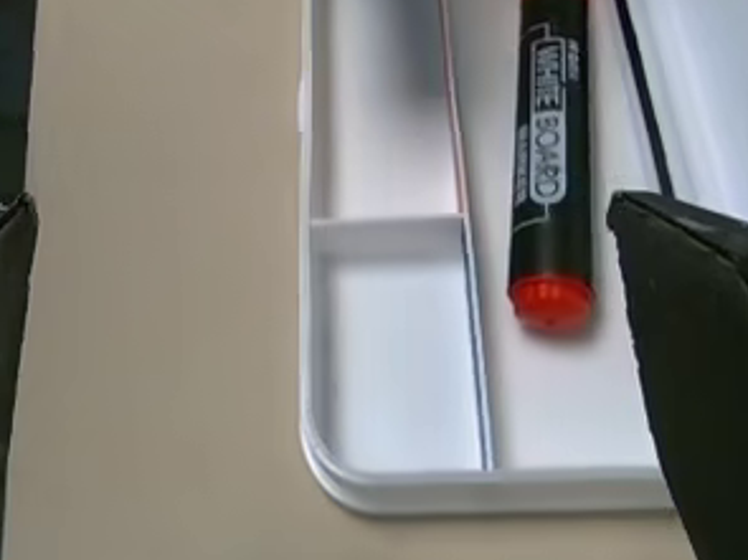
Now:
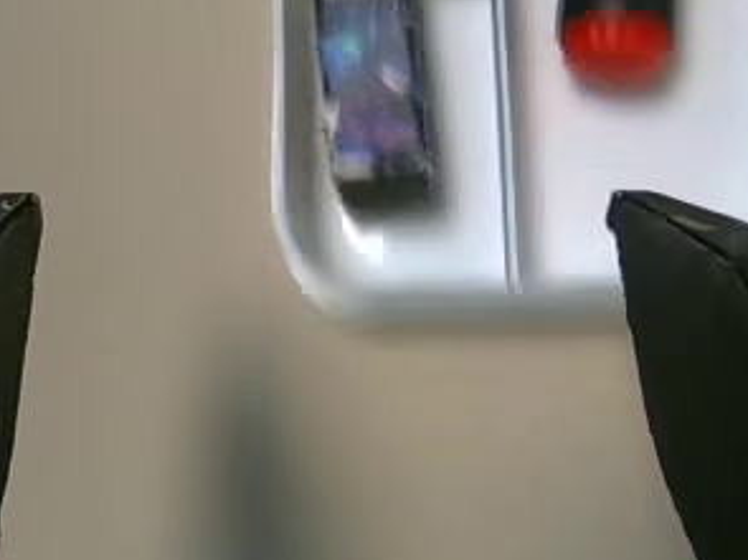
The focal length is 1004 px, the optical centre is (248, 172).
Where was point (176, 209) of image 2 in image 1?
[219, 418]
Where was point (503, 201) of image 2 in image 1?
[476, 412]
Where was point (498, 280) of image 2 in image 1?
[476, 467]
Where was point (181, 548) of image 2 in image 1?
out of view
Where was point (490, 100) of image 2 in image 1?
[464, 338]
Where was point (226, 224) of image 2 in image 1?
[260, 430]
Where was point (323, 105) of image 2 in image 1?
[337, 340]
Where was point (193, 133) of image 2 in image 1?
[235, 361]
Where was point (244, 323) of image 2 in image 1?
[274, 507]
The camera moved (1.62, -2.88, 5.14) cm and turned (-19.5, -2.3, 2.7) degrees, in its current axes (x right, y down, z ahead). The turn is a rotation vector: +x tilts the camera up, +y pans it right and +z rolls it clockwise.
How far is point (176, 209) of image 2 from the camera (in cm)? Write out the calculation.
Match in image 1: (219, 418)
Lens distortion: small
Without the rotation = (219, 418) rotated by (19.5, 2.3, -2.7) degrees = (263, 71)
Shift in y = 71 - 209 = -138 px
Pixels from centre = 71 - 172 = -101 px
Depth = (focal length · move down - pixels from centre · move ahead) / shift = (1004 · (-2.88) - (-101) · 5.14) / (-138) = (-2891.52 - (-519.14)) / (-138) = -2372.38 / (-138) = 17.2 cm
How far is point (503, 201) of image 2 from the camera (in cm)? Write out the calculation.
Match in image 1: (476, 412)
Lens distortion: small
Without the rotation = (476, 412) rotated by (19.5, 2.3, -2.7) degrees = (517, 54)
Shift in y = 54 - 201 = -147 px
Pixels from centre = 54 - 172 = -118 px
Depth = (focal length · move down - pixels from centre · move ahead) / shift = (1004 · (-2.88) - (-118) · 5.14) / (-147) = (-2891.52 - (-606.52)) / (-147) = -2285 / (-147) = 15.5 cm
